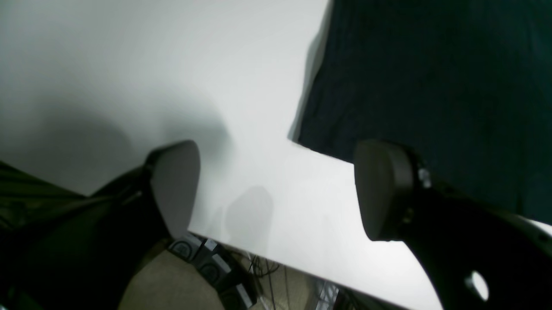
> how far away is pixel (221, 63) from the camera in this shot
A: 20.2cm
B: 29.6cm
A
> How far into the scene is pixel (202, 61), counting from the camera?
A: 20.0cm
B: 42.4cm
C: 9.5cm
A
> Need depth of pixel (453, 38) from the camera.
A: 12.7cm
B: 23.2cm
B
> Under 9cm from the camera, pixel (133, 93)?
A: No
B: Yes
A
> More than 39cm between the camera and pixel (512, 136)?
A: Yes
B: No
B
> what is distance of pixel (197, 232) to the camera
A: 17.7cm
B: 11.7cm
A
> the depth at pixel (51, 189)?
A: 17.2cm
B: 35.2cm
A
> Not the pixel distance, the real one: how far is pixel (202, 61) from pixel (453, 38)?
A: 16.2cm
B: 24.4cm
B
